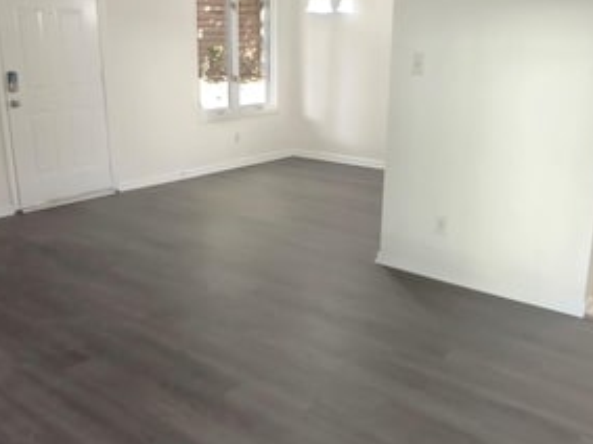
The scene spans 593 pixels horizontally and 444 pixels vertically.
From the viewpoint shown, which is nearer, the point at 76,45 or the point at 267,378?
the point at 267,378

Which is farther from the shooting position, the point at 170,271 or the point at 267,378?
the point at 170,271

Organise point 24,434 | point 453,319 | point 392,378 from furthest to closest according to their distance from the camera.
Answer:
point 453,319, point 392,378, point 24,434

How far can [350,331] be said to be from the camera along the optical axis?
144 inches

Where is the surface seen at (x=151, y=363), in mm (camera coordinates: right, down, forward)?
(-734, 716, 3262)

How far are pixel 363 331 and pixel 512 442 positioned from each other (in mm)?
1122

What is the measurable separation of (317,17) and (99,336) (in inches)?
223

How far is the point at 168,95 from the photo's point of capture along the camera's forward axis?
697cm

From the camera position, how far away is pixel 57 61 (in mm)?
5932

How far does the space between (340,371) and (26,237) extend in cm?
315

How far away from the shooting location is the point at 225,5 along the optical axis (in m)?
7.53

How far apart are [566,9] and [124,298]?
304cm

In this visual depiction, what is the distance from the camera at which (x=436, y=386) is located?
3.10 metres

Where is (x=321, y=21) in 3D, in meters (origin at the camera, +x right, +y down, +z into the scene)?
(0.30, -2.44, 8.03)

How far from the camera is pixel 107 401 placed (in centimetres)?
293

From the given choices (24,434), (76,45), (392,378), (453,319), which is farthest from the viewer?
(76,45)

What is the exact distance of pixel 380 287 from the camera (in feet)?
14.0

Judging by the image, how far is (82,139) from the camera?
627cm

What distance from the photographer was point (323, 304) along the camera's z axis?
3992 millimetres

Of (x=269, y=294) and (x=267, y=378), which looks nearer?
(x=267, y=378)

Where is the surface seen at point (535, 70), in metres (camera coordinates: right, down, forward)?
(1.35, -0.86, 3.78)

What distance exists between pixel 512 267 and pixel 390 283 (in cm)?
77

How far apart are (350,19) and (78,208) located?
12.8ft
